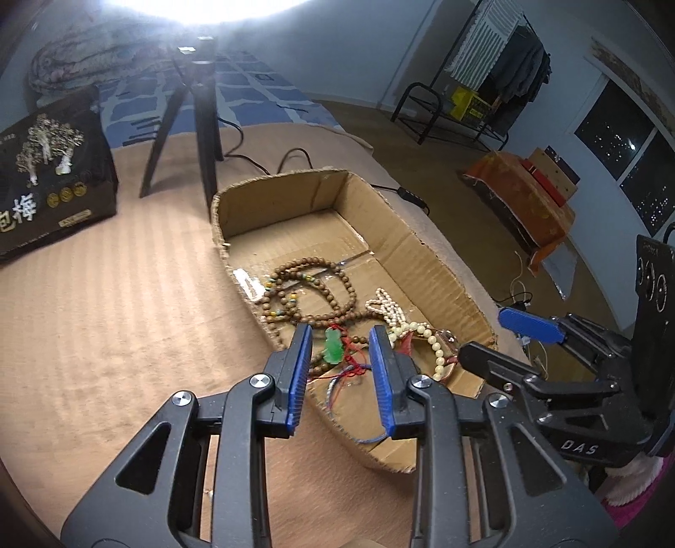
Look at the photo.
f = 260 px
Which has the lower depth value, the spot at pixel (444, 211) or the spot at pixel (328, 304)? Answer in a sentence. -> Of the spot at pixel (444, 211) and the spot at pixel (328, 304), the shallower in depth is the spot at pixel (328, 304).
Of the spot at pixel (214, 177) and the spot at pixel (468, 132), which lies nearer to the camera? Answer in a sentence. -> The spot at pixel (214, 177) and the spot at pixel (468, 132) differ in depth, and the closer of them is the spot at pixel (214, 177).
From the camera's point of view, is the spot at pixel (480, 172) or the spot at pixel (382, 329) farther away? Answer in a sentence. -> Depth comparison of the spot at pixel (382, 329) and the spot at pixel (480, 172): the farther is the spot at pixel (480, 172).
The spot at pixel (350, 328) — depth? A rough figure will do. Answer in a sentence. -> The depth of the spot at pixel (350, 328) is 24 cm.
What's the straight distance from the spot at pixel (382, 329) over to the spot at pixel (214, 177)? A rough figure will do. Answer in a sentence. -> The distance of the spot at pixel (382, 329) from the spot at pixel (214, 177) is about 23 cm.
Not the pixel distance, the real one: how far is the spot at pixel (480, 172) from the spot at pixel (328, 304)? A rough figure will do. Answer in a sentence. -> In the real scene, the spot at pixel (480, 172) and the spot at pixel (328, 304) are separated by 153 cm, point to point.
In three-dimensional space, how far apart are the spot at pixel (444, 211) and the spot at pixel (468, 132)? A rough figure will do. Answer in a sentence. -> The spot at pixel (468, 132) lies at a distance from the spot at pixel (444, 211) of about 196 cm.
